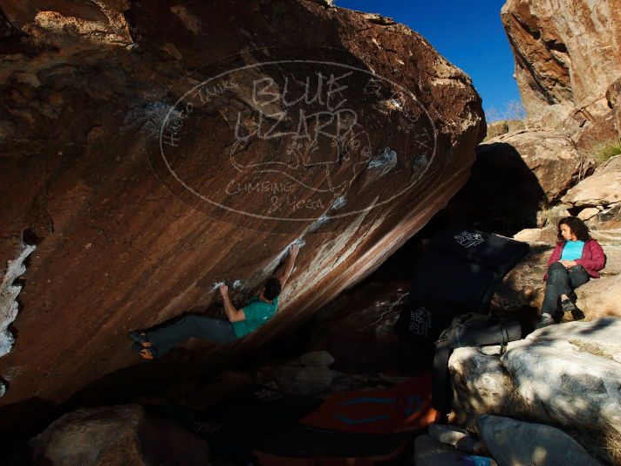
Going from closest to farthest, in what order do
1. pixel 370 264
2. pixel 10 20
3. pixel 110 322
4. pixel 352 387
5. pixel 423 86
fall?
pixel 10 20 → pixel 110 322 → pixel 423 86 → pixel 352 387 → pixel 370 264

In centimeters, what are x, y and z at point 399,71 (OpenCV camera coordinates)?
(65, -117, 296)

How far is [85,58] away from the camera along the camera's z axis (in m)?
1.59

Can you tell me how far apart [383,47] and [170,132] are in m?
1.78

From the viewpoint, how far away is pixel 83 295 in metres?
2.30

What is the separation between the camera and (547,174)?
266 inches

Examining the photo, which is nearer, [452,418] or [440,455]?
[440,455]

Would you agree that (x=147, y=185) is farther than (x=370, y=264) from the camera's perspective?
No

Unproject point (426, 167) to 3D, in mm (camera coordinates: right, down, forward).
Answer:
(1013, -571, 3593)

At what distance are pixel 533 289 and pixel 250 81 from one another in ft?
12.1

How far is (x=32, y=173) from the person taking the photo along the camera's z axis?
168 centimetres

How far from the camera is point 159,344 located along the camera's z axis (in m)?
2.97

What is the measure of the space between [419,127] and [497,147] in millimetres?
5097

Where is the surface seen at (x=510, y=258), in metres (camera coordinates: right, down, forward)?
(2.27, 0.29, 4.68)

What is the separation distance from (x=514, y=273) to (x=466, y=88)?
2.11 metres

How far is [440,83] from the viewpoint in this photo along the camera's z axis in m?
3.37

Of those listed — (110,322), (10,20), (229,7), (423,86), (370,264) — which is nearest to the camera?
(10,20)

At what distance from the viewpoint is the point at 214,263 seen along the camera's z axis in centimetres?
279

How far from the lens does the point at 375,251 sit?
493 cm

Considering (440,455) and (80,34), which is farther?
(440,455)

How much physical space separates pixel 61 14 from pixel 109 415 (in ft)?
8.36

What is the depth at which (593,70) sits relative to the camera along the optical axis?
319 inches

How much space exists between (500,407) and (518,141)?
5.84 metres
